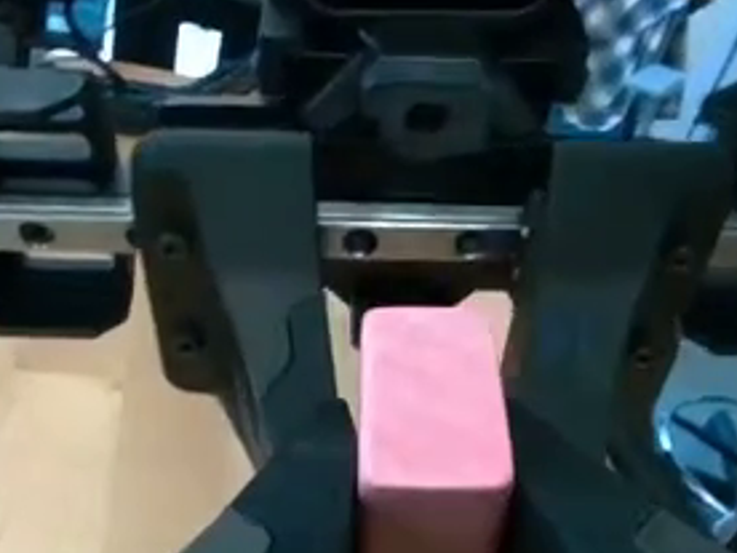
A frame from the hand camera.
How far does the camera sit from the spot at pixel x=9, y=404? 343 mm
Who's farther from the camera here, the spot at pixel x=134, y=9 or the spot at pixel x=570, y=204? the spot at pixel x=134, y=9
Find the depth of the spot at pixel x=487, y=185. 162 mm
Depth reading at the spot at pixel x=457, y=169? 161 mm
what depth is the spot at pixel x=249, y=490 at 77 mm
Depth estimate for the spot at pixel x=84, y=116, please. 156 mm
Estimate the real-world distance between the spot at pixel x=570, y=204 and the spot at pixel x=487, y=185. 22 mm
